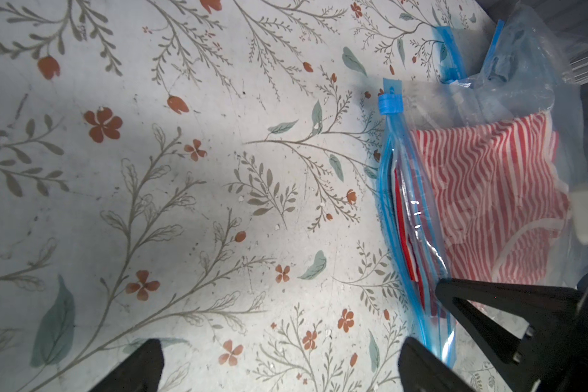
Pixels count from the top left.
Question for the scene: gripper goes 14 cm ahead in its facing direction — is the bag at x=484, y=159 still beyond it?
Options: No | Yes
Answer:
Yes
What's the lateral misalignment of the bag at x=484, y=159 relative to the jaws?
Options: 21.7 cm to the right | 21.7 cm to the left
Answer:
21.7 cm to the right
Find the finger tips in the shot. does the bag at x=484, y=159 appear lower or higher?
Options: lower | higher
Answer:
higher
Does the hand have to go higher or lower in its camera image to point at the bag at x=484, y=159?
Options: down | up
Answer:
up
